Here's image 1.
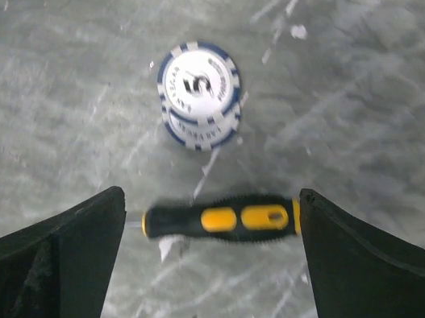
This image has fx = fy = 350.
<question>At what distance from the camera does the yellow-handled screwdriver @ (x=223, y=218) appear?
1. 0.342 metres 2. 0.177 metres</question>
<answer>2</answer>
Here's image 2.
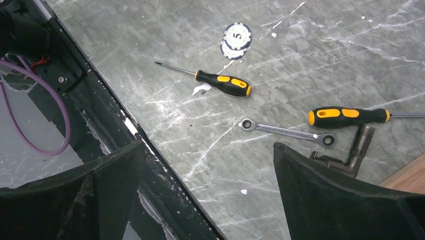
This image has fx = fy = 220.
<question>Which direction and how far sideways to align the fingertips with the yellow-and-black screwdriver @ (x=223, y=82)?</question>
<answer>Right by 0.015 metres.</answer>
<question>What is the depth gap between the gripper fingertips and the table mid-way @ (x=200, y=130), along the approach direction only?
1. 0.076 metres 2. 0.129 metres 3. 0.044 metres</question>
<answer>2</answer>
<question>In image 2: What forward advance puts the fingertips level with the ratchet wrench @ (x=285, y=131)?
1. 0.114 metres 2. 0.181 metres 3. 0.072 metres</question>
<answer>1</answer>
